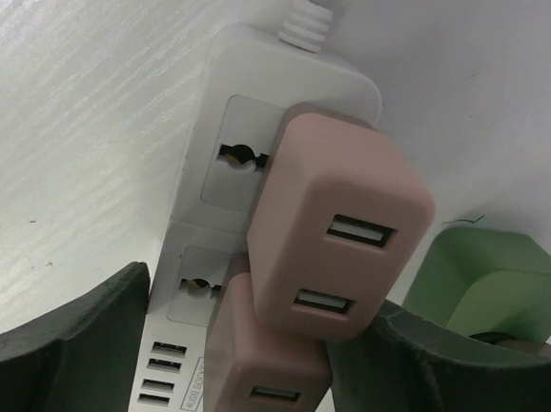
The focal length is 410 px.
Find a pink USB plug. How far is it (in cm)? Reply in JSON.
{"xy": [343, 215], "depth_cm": 8.2}
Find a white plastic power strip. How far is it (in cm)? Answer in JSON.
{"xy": [264, 77], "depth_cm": 10.8}
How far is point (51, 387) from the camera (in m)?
0.071
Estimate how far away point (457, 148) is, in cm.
15.1
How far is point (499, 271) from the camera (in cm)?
14.5
